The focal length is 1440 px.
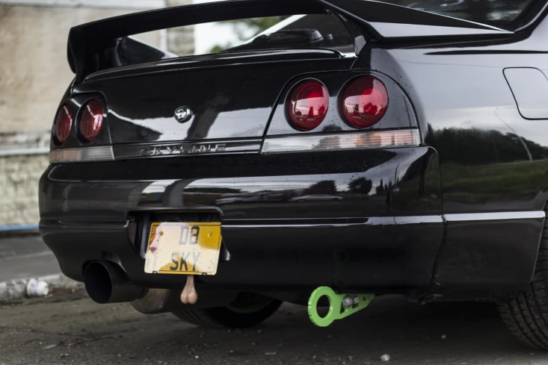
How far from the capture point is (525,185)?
4841mm

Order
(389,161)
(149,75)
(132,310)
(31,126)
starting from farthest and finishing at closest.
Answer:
1. (31,126)
2. (132,310)
3. (149,75)
4. (389,161)

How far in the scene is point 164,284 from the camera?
5.15 meters

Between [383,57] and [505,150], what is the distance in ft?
1.79

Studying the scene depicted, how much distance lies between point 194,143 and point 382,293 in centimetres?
87

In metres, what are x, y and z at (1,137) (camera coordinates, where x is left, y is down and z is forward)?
(2.54, -0.42, 13.38)

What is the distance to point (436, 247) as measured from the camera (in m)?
4.55

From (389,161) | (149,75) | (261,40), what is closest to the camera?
(389,161)

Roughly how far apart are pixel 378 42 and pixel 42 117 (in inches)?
375

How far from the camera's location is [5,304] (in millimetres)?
8403

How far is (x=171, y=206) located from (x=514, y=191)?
1.16 m

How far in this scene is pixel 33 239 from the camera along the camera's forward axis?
41.0 feet

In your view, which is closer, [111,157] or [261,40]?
[111,157]

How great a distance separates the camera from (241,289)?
495 cm

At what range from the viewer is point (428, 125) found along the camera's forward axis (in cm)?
453

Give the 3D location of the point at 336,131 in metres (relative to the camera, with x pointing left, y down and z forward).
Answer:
(-0.20, -0.16, 4.62)

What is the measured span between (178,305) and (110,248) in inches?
22.8

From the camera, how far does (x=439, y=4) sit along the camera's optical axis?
233 inches

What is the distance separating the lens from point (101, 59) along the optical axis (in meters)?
5.87

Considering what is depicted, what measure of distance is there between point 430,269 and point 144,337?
2385mm

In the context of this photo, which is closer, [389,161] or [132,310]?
[389,161]

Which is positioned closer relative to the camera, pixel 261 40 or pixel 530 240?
pixel 530 240

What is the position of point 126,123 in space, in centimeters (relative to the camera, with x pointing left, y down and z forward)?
(55, -22, 534)
